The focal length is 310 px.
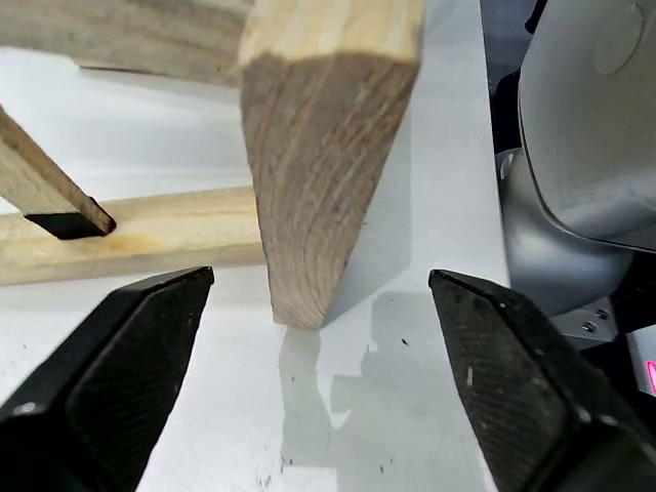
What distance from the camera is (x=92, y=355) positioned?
0.178 feet

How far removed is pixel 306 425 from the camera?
0.460 feet

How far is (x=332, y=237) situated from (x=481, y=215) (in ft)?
0.49

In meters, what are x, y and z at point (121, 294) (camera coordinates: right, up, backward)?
(-0.046, -0.007, -0.068)

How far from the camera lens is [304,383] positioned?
148mm

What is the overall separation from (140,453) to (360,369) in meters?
0.10

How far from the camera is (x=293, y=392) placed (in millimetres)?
146

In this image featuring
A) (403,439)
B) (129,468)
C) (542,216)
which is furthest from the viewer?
(542,216)

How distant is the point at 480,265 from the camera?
0.18 metres

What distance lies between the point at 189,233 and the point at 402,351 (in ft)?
0.40

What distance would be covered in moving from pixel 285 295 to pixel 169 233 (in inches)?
2.82

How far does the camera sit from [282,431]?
13.9cm

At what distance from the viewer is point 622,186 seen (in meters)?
0.13

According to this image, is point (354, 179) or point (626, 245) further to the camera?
point (626, 245)

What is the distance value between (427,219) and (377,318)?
74mm

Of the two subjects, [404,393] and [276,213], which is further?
[404,393]

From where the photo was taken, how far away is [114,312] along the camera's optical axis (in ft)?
0.21

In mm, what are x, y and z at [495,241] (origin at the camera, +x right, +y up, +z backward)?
(102, 13, -191)

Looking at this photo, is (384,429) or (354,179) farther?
(384,429)

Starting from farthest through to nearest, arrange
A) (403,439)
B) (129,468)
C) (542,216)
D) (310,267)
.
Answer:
(542,216)
(403,439)
(310,267)
(129,468)

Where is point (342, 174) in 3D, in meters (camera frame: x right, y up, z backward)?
(0.003, 0.019, -0.065)

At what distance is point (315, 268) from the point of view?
101 millimetres

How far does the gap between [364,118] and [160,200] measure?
142mm
